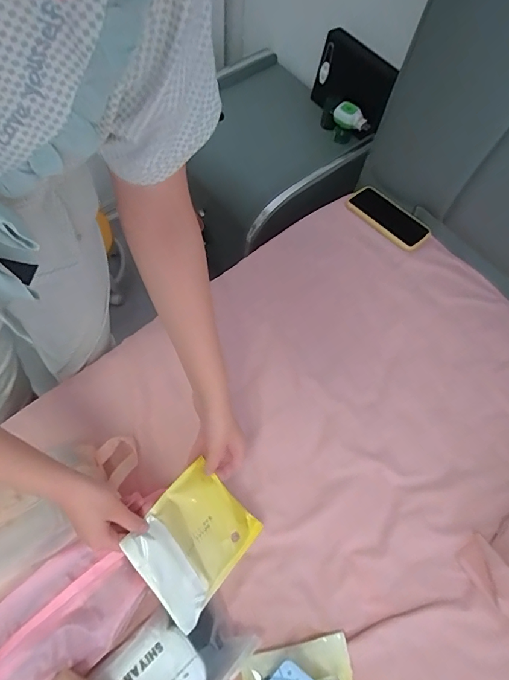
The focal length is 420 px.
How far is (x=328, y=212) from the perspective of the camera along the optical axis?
848 millimetres

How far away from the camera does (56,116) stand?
0.24 m

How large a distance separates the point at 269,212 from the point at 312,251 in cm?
26.8

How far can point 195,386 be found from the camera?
1.636ft

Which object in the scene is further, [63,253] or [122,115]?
[63,253]

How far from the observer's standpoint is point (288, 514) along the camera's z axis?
0.61 meters

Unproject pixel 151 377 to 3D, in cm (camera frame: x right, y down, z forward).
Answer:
(-16.9, 6.2, 68.2)

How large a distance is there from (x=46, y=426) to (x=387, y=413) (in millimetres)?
532

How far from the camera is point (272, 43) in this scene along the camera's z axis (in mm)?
1191

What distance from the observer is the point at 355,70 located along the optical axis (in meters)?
1.00

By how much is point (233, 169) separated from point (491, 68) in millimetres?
816

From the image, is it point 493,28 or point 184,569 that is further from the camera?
point 493,28

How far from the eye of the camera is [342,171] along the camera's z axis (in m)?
0.93

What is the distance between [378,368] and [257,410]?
22.0 centimetres

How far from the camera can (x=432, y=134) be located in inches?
29.48

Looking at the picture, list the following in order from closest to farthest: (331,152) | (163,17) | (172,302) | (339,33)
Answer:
(163,17) < (172,302) < (339,33) < (331,152)

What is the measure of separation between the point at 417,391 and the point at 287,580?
0.35 meters

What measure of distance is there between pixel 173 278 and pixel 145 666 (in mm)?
452

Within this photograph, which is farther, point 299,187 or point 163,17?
point 299,187

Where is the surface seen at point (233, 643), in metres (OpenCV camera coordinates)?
(-0.027, 0.382, 0.527)

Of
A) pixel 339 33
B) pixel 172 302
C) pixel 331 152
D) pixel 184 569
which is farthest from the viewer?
pixel 331 152

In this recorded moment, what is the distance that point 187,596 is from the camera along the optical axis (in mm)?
493

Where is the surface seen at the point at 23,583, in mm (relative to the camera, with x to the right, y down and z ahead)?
(-282, 296, 510)
